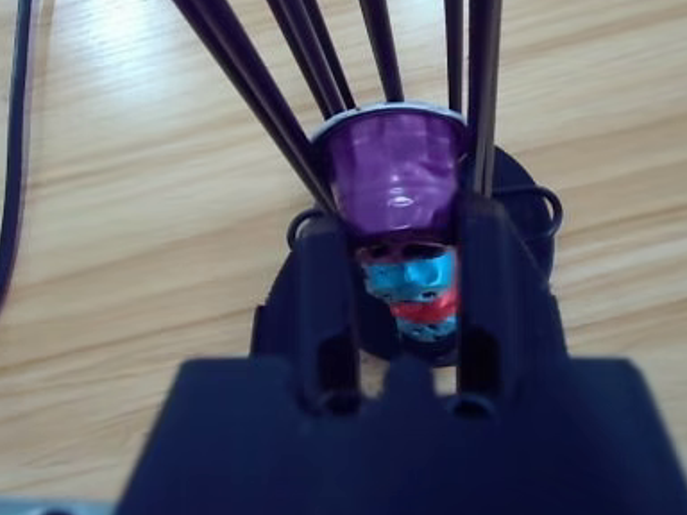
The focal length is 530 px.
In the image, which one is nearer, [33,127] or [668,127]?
[668,127]

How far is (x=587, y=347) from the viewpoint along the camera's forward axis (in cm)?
21.4

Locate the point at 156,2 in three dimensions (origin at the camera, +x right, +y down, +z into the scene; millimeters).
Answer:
(-107, -148, 315)

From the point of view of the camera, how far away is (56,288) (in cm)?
27.3

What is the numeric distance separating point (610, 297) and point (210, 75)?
0.231 metres

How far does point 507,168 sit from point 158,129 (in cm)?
18.1

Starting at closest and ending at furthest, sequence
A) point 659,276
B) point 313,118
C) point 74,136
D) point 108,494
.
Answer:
point 659,276 → point 108,494 → point 313,118 → point 74,136

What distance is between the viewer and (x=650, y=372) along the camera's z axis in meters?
0.205

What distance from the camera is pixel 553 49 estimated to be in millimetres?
254

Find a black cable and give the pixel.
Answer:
[24, 67]

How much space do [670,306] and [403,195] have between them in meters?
0.169

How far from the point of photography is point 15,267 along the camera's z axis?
28.2cm

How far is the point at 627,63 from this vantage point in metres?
0.244

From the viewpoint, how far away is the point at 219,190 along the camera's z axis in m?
0.271

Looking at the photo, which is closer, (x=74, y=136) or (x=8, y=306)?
(x=8, y=306)

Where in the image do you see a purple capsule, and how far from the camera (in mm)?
[394, 165], 103 mm

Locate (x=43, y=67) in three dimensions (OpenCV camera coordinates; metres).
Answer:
(-0.169, -0.109, 0.317)

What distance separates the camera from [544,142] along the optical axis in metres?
0.242

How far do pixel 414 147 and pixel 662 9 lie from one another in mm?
231
